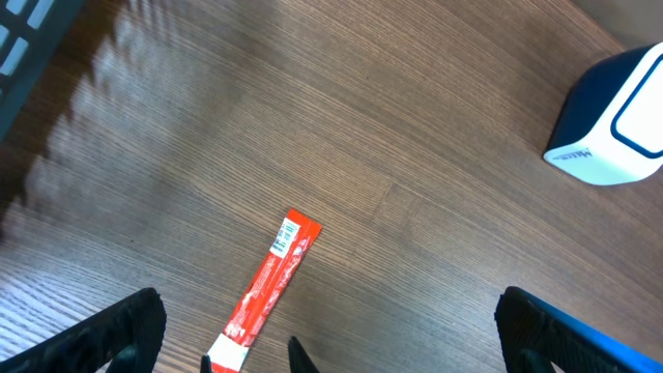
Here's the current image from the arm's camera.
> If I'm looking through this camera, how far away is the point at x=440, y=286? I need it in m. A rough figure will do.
roughly 0.35 m
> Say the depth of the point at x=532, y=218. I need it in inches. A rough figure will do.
roughly 15 in
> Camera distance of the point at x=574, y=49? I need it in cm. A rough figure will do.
roughly 38 cm
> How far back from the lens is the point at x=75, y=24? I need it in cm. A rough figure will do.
roughly 27 cm
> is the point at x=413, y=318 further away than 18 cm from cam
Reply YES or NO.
YES
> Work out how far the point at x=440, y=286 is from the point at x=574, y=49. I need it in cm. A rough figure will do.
roughly 31 cm
